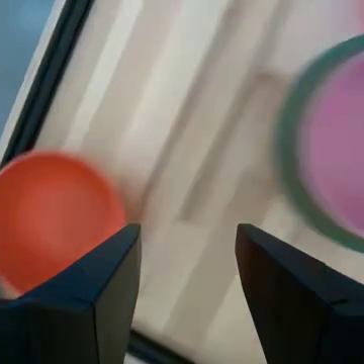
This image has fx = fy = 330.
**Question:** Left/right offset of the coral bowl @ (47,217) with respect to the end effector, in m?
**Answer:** 0.13 meters left.

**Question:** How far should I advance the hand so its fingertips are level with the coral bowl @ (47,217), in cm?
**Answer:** Roughly 24 centimeters ahead of the tips.

